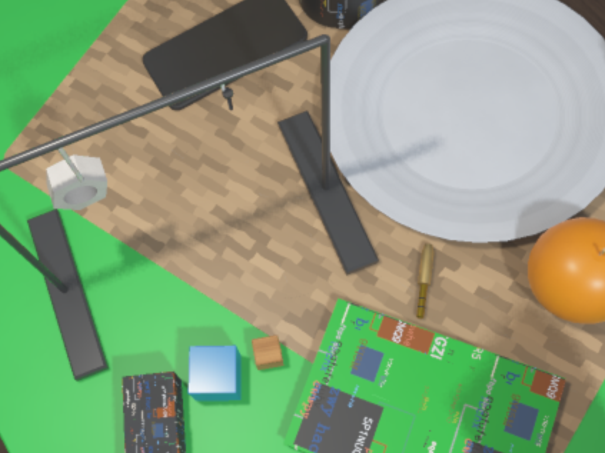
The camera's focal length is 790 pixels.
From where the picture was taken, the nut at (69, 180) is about 53.3 centimetres away.
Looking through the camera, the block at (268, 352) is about 65.0 centimetres away.
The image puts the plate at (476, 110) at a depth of 74.5 centimetres.
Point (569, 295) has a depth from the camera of 61.9 centimetres.
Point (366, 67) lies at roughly 75.7 centimetres from the camera.
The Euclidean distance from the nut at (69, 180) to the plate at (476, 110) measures 38.9 centimetres.
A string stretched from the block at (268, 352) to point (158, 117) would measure 26.0 centimetres.
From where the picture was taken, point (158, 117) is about 75.9 centimetres away.
